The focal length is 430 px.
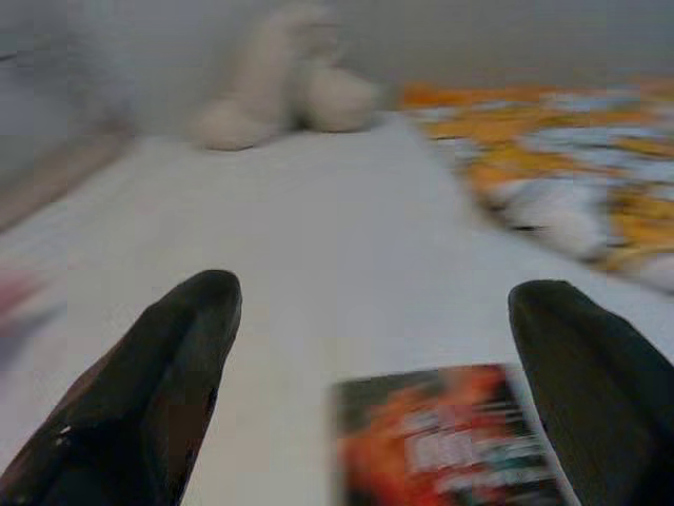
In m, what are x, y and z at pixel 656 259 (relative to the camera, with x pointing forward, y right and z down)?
(0.415, 0.309, 0.006)

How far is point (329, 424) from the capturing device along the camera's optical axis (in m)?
0.32

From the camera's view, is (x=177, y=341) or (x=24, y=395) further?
(x=24, y=395)

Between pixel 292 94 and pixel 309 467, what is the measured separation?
34.32 inches

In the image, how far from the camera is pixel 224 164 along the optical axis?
877 mm

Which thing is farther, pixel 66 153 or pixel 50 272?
pixel 66 153

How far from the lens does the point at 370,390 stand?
33.5cm

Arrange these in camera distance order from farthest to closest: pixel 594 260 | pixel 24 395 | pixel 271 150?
1. pixel 271 150
2. pixel 594 260
3. pixel 24 395

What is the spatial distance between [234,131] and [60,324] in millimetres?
610

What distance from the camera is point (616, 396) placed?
6.4cm

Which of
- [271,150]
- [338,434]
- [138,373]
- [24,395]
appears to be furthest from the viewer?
[271,150]

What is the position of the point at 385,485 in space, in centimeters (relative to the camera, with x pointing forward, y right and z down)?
(26.6, 2.8, 14.5)

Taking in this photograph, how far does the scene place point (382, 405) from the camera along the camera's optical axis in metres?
0.32

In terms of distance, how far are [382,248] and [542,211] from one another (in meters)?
0.20

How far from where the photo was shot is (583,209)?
483 mm

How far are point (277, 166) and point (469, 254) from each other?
0.47 meters

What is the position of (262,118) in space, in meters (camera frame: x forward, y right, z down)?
(0.979, -0.180, -0.309)

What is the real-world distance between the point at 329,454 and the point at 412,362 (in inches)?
4.21

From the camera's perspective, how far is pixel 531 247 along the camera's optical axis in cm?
49.9

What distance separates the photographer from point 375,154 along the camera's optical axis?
33.26 inches

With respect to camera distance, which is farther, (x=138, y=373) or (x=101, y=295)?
(x=101, y=295)

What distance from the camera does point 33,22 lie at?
0.90 m

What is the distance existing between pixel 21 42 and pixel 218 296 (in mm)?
1091
